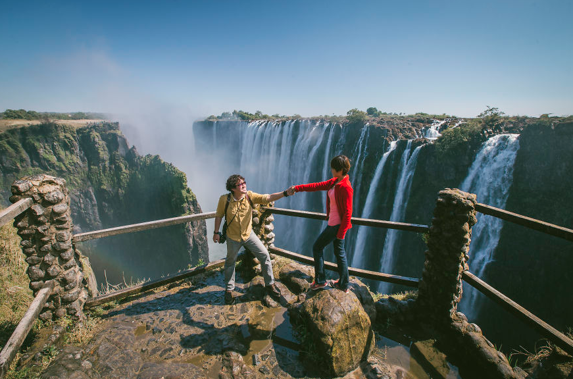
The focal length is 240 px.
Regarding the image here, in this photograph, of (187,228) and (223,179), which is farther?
(223,179)

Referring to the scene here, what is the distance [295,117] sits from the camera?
1449 inches

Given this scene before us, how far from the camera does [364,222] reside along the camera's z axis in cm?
387

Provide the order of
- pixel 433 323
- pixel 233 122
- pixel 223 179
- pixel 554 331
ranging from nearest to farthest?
1. pixel 554 331
2. pixel 433 323
3. pixel 233 122
4. pixel 223 179

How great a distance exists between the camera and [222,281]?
182 inches

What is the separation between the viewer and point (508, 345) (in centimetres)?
1309

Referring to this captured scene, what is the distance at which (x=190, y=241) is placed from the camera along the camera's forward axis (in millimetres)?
32031

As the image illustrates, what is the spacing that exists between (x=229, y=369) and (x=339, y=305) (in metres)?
1.49

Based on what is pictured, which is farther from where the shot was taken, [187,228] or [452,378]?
[187,228]

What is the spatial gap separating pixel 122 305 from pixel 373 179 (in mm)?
18342

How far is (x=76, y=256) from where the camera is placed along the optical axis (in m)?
3.75

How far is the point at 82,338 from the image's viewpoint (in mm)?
3205

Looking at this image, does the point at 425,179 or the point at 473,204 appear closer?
the point at 473,204

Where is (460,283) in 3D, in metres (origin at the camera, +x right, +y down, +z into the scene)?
(2.44, 1.33, 3.34)

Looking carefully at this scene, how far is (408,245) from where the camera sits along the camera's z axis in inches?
727

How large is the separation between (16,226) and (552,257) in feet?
70.5

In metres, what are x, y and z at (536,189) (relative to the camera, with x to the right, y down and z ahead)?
(15.08, -0.02, 14.31)

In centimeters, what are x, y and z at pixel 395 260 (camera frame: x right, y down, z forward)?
(838, 546, 1831)

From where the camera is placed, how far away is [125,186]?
135ft

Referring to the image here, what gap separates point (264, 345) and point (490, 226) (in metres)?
17.5

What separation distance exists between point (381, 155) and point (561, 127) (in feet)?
33.5

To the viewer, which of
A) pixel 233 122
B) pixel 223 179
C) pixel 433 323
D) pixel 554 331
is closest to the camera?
pixel 554 331

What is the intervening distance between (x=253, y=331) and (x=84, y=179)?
51.2 m
